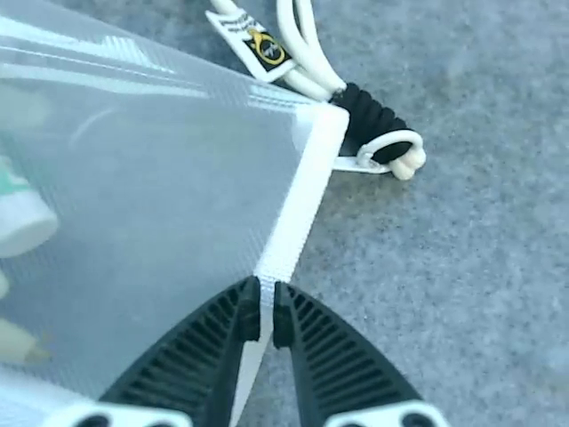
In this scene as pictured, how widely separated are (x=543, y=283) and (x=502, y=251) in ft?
0.066

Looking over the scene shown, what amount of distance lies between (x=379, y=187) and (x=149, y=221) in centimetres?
8.8

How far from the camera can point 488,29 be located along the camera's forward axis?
0.171 meters

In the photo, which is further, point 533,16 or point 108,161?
point 533,16

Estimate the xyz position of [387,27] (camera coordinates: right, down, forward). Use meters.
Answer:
(0.038, -0.077, 0.167)

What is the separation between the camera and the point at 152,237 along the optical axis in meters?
0.144

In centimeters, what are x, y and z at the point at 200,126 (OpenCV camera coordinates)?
(-3.5, -3.3, 15.0)

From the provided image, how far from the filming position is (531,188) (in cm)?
16.4

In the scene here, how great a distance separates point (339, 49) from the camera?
0.164 metres

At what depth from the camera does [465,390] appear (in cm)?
14.9

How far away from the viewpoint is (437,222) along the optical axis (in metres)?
0.157

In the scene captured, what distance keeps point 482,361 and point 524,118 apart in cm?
10.0

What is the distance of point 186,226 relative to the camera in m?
0.145

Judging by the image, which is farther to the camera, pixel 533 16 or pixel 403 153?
pixel 533 16

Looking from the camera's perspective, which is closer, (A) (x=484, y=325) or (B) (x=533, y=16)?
(A) (x=484, y=325)

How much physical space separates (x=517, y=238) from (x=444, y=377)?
0.201ft

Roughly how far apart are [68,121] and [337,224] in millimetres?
106

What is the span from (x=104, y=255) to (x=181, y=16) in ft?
0.329

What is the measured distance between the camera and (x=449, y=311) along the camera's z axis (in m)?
0.153

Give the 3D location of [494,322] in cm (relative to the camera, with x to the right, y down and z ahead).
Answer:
(7.7, 4.1, 15.4)

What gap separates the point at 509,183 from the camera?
163 millimetres
